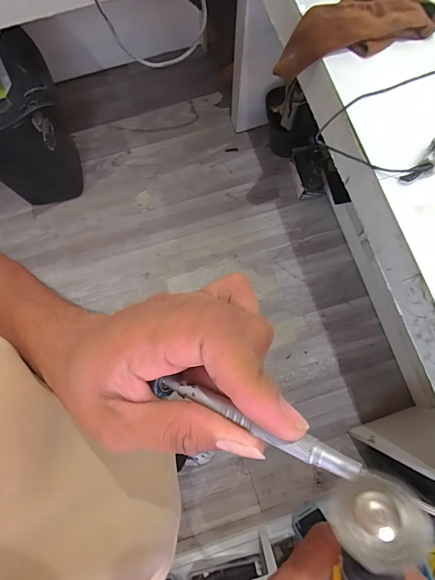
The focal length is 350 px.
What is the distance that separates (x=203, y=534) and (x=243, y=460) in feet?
0.91

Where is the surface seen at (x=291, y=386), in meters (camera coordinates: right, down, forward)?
(0.280, 0.364, 1.311)

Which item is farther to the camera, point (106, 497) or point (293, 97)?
point (293, 97)

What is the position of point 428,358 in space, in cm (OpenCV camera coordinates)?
(39.2, 12.8, 64.7)

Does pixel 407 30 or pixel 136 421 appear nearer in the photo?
pixel 136 421

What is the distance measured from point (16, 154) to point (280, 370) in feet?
3.87

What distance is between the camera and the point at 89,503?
0.22 m

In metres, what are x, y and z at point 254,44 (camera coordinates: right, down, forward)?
(0.113, -0.760, 1.070)

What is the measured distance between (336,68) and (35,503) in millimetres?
836

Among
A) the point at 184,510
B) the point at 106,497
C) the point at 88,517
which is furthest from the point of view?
the point at 184,510

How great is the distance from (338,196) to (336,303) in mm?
414

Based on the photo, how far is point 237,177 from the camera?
1467mm

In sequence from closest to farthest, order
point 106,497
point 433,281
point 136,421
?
point 136,421 < point 106,497 < point 433,281

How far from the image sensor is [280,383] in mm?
1304

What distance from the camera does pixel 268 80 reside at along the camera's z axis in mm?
1223

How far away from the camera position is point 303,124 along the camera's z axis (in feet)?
4.36

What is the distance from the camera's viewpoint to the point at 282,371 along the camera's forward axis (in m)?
1.31

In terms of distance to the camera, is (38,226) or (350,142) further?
(38,226)

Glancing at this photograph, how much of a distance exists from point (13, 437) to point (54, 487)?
4.1cm

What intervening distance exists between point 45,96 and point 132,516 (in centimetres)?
109.0

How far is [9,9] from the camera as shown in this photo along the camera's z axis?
74.8 centimetres

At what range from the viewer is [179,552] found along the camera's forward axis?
1.19 meters

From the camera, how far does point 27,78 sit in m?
0.99
